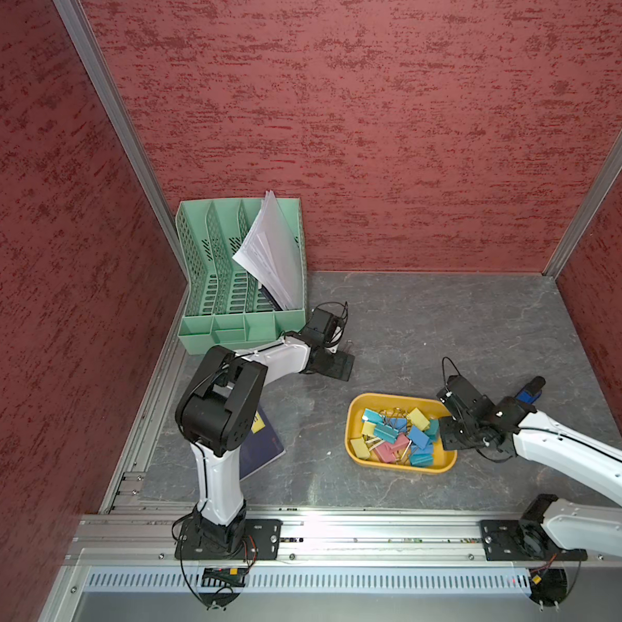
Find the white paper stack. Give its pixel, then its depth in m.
(272, 252), 0.961 m
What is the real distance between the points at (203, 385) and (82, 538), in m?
0.55
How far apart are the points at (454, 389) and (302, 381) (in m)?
0.45
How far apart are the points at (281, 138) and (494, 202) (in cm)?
60.8
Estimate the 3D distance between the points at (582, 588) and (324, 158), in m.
1.07
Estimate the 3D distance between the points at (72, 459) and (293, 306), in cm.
59.2
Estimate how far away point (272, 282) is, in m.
0.98
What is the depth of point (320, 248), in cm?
119.1
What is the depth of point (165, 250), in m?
1.11
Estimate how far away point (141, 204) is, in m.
0.99
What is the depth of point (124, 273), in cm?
91.9
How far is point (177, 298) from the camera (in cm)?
120.1
